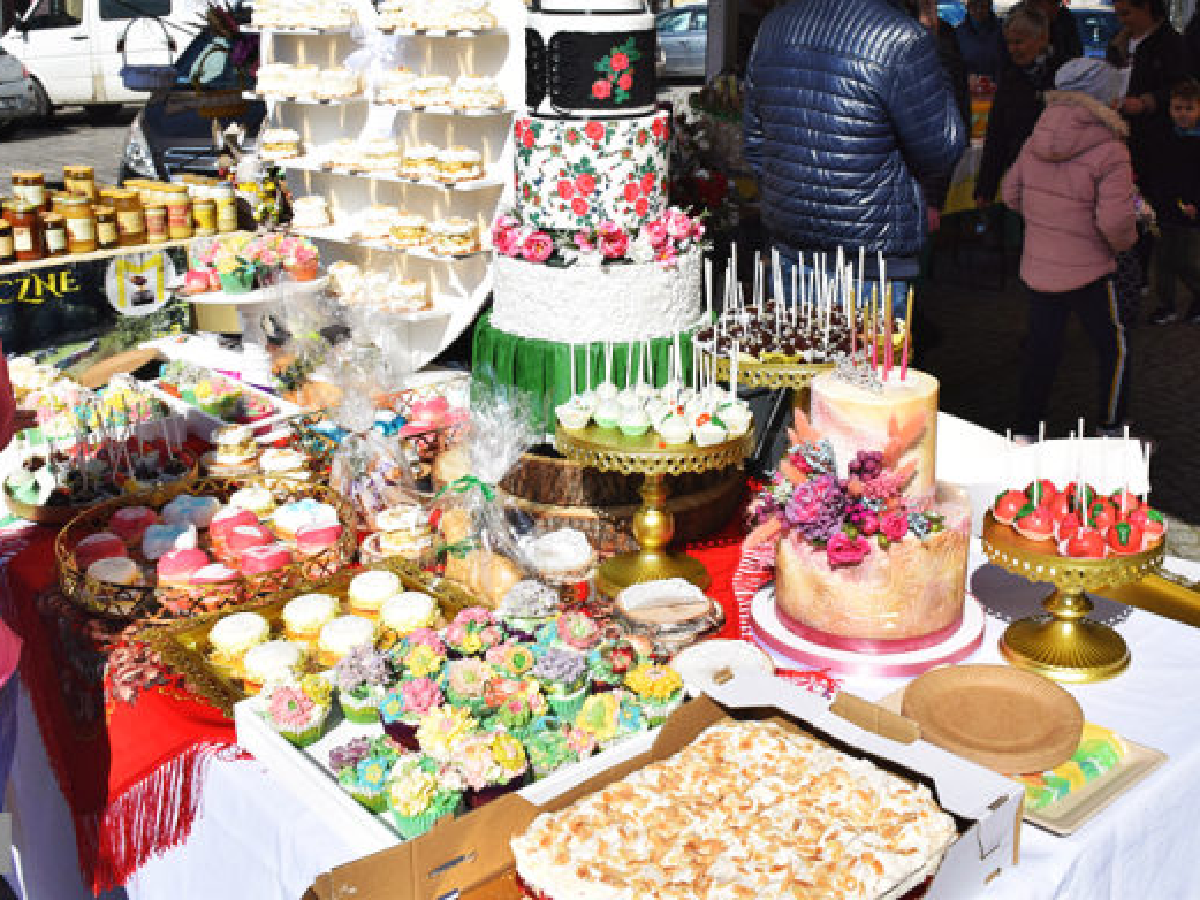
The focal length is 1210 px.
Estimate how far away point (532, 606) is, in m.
2.168
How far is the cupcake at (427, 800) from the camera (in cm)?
168.2
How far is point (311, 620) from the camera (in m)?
2.271
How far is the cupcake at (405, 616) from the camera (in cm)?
223.8
